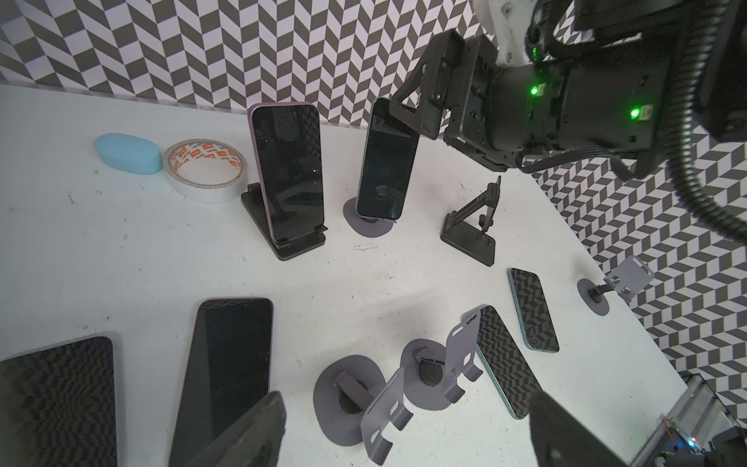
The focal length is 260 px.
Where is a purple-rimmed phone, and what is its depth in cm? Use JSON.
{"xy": [284, 125], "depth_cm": 26.5}
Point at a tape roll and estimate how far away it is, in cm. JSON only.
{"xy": [203, 166], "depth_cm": 37.8}
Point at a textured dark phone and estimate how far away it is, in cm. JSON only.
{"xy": [535, 322], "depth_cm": 45.9}
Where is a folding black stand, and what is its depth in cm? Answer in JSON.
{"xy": [470, 240], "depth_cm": 50.6}
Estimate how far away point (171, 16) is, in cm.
36.6
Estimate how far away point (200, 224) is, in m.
0.333
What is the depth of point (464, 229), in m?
0.519
